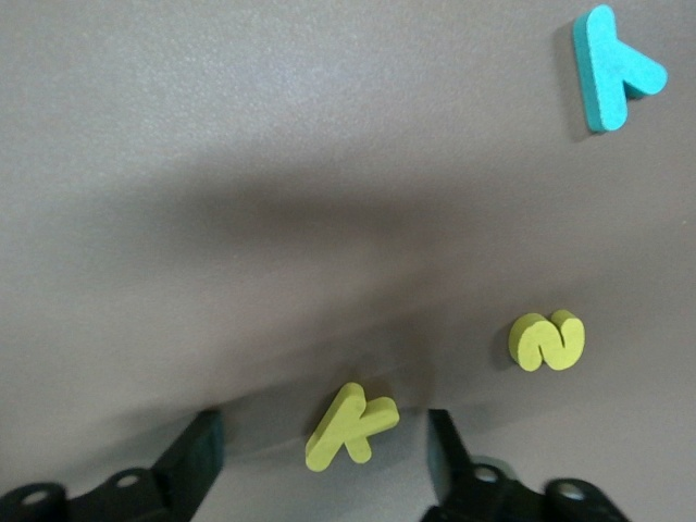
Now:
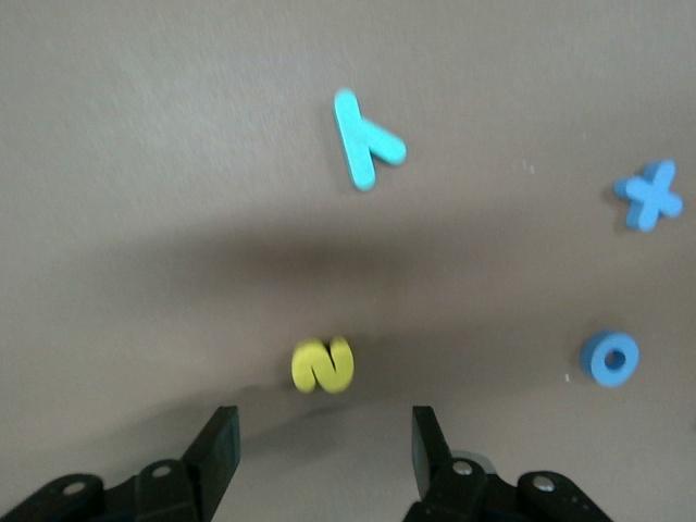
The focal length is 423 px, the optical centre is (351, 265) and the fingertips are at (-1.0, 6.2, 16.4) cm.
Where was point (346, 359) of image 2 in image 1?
[577, 335]
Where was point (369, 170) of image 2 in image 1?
[621, 106]
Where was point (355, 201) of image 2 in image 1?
[592, 147]
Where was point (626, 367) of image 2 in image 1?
out of view
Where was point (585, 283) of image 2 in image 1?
out of view
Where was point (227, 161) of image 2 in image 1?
[432, 103]
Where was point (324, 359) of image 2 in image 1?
[553, 336]
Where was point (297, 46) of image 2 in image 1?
out of view
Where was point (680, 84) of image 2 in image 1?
out of view
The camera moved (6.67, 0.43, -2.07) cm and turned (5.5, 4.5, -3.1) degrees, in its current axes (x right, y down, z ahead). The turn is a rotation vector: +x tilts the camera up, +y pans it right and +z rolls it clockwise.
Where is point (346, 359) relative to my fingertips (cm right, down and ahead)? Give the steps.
Same point in image 1: (577, 335)
Lens distortion: small
Corrected for the turn = (577, 335) rotated by (-5.5, -4.5, 3.1) degrees = (535, 385)
Shift in x = 535 − 346 = 189 px
Pixels from centre = 535 − 351 = 184 px
Depth = (focal length × move right − pixels from centre × move ahead) / shift = (423 × 6.67 − 184 × (-2.07)) / 189 = (2821.41 − (-380.88)) / 189 = 3202.29 / 189 = 16.9 cm
Right of the camera = (x − centre x) × depth / focal length = (346 − 351) × 16.9 / 423 = -0.2 cm
Down from the camera = (y − centre y) × depth / focal length = (359 − 265) × 16.9 / 423 = 3.8 cm
Offset = (right, down, depth) − fingertips = (-0.2, 3.8, 16.9) − (-1.0, 6.2, 16.4) = (0.8, -2.4, 0.5) cm
Would closing now pinch that exact spot? no
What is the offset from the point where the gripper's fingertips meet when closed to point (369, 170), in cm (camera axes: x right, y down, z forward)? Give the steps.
Same point in image 1: (621, 106)
Lens distortion: small
Corrected for the turn = (621, 106) rotated by (-5.5, -4.5, 3.1) degrees = (576, 170)
Shift in x = 576 − 369 = 207 px
Pixels from centre = 576 − 351 = 225 px
Depth = (focal length × move right − pixels from centre × move ahead) / shift = (423 × 6.67 − 225 × (-2.07)) / 207 = (2821.41 − (-465.75)) / 207 = 3287.16 / 207 = 15.9 cm
Right of the camera = (x − centre x) × depth / focal length = (369 − 351) × 15.9 / 423 = 0.7 cm
Down from the camera = (y − centre y) × depth / focal length = (170 − 265) × 15.9 / 423 = -3.6 cm
Offset = (right, down, depth) − fingertips = (0.7, -3.6, 15.9) − (-1.0, 6.2, 16.4) = (1.7, -9.8, -0.5) cm
Would closing now pinch that exact spot? no
